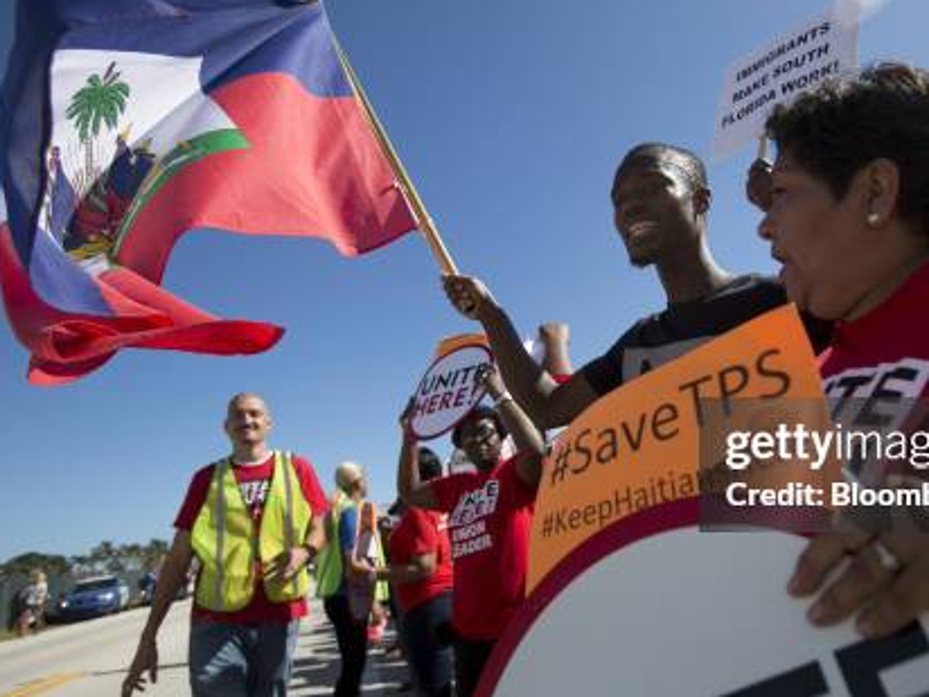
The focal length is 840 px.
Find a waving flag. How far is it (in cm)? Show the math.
Pixel: (165, 152)
Edge pixels: (16, 332), (292, 3)
Apparent span = √((292 - 16)² + (332 - 3)²) = 429 px
Real span ≈ 97.0 cm
Distance = focal length · real span / apparent span = 840 · 97.0 / 429 = 189.9 cm
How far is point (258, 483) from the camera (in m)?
1.910
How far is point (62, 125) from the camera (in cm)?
183.8
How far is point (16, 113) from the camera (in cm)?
192.6
